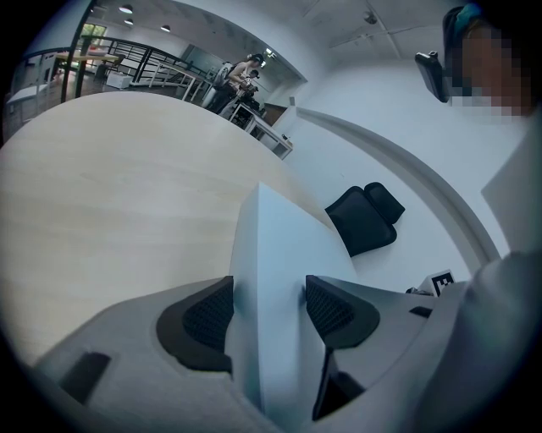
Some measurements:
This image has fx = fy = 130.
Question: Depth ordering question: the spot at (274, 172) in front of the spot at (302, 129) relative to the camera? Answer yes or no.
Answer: yes

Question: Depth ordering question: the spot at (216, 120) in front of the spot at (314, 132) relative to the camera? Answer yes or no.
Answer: yes

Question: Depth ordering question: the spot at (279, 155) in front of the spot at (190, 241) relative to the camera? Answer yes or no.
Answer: no

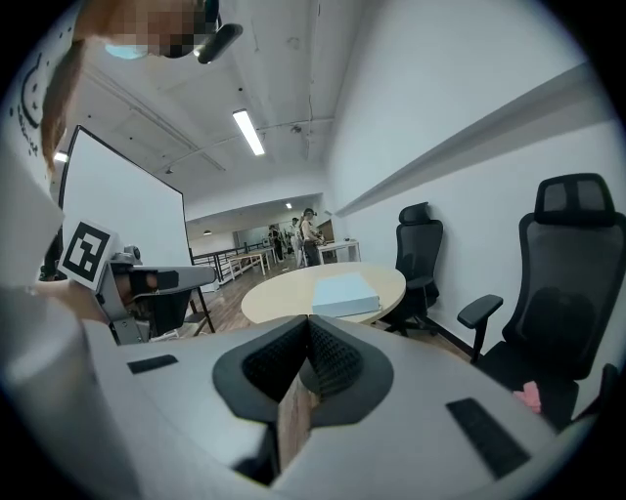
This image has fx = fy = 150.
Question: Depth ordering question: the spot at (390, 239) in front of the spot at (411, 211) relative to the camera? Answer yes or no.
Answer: no

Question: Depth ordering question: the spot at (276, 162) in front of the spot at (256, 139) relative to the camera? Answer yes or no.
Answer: no

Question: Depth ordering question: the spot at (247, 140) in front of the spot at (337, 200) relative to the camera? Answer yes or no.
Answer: yes

